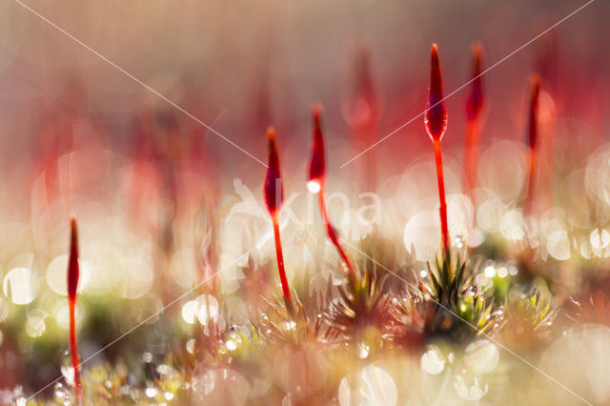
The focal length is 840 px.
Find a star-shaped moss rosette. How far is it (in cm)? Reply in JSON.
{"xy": [456, 301], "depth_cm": 7.1}
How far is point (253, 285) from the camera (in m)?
0.087
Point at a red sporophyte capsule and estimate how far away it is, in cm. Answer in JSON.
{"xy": [436, 135], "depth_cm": 7.0}
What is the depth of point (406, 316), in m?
0.071
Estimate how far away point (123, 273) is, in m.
0.102
